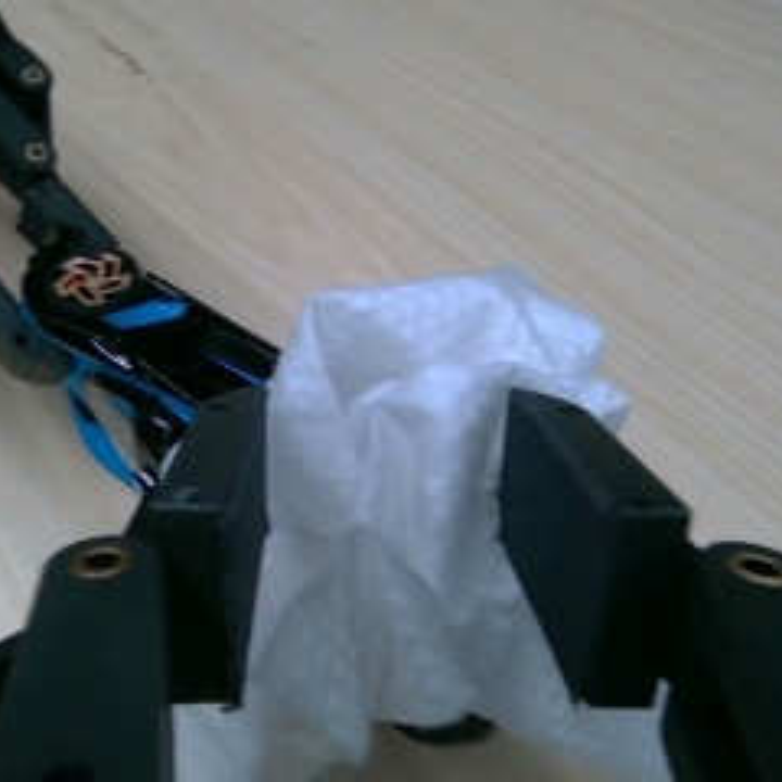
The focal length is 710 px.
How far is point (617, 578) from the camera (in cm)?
7.0
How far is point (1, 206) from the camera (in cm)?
27.6
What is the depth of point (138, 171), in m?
0.29
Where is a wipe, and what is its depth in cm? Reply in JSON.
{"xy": [395, 640], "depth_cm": 10.0}
